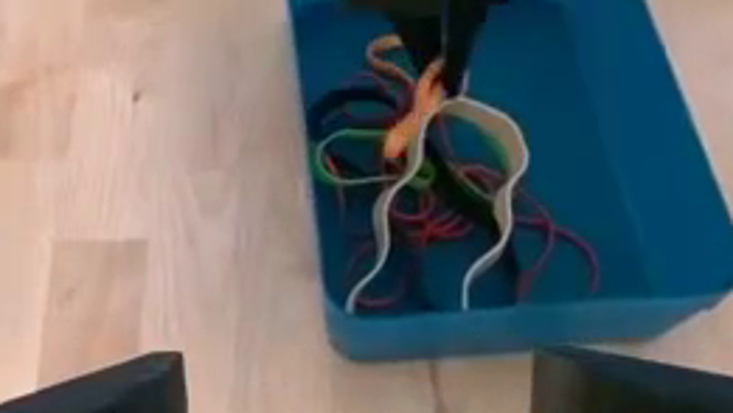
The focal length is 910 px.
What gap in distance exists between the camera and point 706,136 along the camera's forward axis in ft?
1.74

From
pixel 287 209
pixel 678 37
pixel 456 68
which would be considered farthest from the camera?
pixel 678 37

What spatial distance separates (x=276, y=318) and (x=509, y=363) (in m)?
0.11

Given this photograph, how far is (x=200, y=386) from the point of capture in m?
0.42

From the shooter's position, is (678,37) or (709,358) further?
(678,37)

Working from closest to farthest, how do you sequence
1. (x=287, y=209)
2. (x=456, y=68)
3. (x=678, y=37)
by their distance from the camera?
(x=456, y=68), (x=287, y=209), (x=678, y=37)

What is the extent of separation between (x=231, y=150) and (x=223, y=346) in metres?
0.12

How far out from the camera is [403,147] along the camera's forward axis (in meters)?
0.45

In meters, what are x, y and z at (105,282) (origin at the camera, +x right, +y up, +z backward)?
(-0.131, -0.038, -0.443)

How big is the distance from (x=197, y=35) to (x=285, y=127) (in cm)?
8.4

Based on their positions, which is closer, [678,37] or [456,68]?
[456,68]

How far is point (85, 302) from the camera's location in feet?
1.43

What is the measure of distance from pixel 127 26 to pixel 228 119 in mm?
92

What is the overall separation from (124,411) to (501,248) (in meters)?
0.39

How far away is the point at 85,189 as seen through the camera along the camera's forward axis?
1.542ft

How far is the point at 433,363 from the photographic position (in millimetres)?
440

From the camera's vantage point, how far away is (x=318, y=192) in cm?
47.8

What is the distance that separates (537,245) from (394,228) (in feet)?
0.24

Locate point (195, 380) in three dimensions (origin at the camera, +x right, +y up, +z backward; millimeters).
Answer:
(-82, -82, -422)

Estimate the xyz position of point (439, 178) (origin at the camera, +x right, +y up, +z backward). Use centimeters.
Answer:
(3.6, 1.4, -47.6)

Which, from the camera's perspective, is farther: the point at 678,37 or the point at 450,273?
the point at 678,37

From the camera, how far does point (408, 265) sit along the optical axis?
1.519ft

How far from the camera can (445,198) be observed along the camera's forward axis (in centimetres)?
47.6
